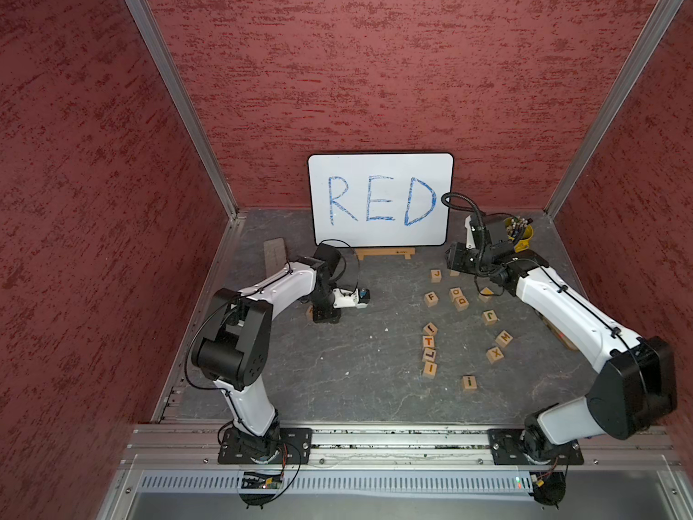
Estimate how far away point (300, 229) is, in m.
1.18
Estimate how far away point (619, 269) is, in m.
0.93
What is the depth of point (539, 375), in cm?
86.4
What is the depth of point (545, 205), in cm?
125.3
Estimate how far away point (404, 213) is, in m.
1.01
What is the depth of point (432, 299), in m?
0.97
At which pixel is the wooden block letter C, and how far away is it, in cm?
(489, 317), 93.2 cm
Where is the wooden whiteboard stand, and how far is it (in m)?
(361, 252), 1.046 m
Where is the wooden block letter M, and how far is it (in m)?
(504, 338), 0.899 m
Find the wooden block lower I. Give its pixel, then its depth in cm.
(430, 367), 84.3 cm
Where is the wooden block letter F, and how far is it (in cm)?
(431, 299), 96.7 cm
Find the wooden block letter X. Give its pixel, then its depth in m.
(493, 355), 0.867 m
